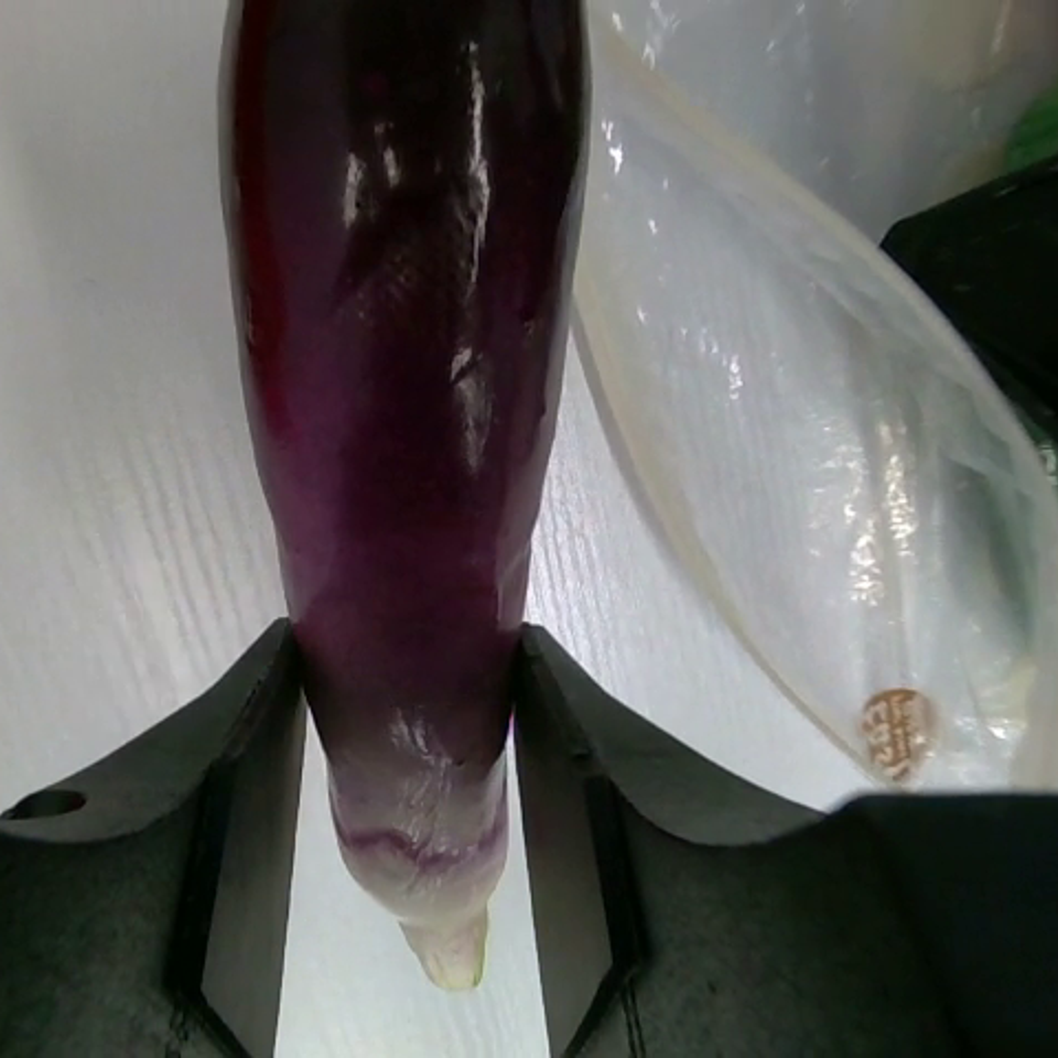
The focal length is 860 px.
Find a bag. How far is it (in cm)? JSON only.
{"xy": [823, 508], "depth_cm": 20.7}
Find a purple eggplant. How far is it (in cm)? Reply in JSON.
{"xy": [406, 333], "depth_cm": 8.9}
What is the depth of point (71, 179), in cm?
17.9
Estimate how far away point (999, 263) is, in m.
0.157
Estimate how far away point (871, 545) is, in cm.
21.0
